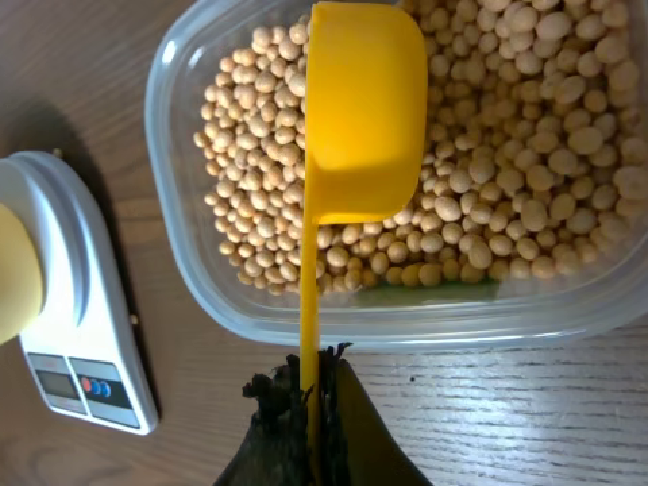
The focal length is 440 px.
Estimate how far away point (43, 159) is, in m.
0.309
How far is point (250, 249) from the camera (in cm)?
16.9
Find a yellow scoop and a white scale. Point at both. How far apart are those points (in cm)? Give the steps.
Yellow scoop: at (366, 54), depth ≈ 11.0 cm
White scale: at (78, 338), depth ≈ 32.9 cm
Gap in the image plane ≈ 22.0 cm
Depth gap = 32.9 − 11.0 = 21.9 cm
Distance = √(gap in the image plane² + depth gap²) = √(22.0² + 21.9²) = 31.0 cm
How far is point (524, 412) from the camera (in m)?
0.181
